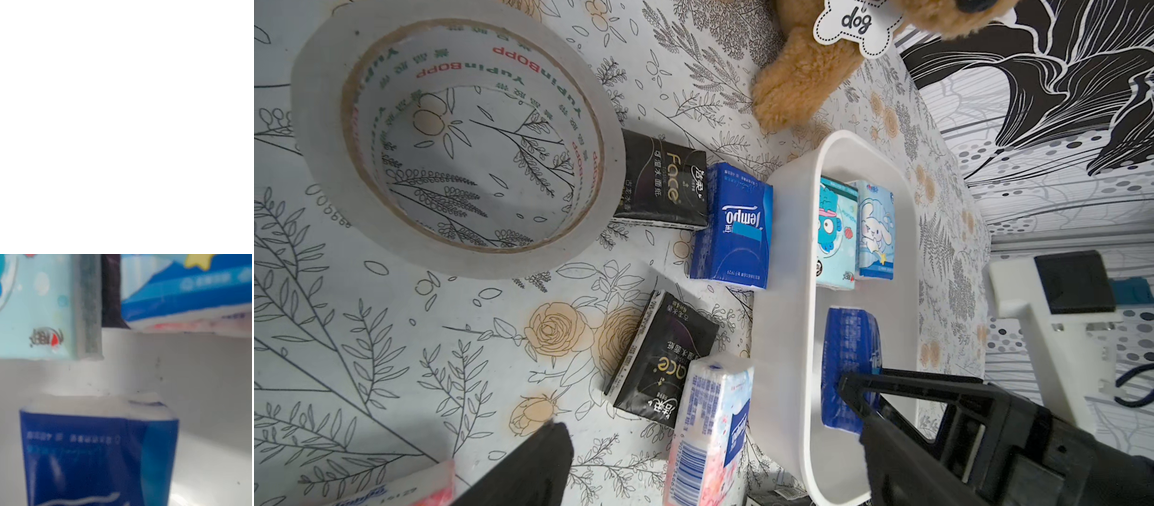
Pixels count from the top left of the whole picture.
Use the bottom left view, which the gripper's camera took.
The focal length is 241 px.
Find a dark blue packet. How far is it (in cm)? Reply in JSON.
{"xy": [99, 464], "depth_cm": 6.9}
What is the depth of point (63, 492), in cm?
7.0
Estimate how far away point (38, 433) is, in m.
0.07
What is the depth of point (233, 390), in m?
0.12
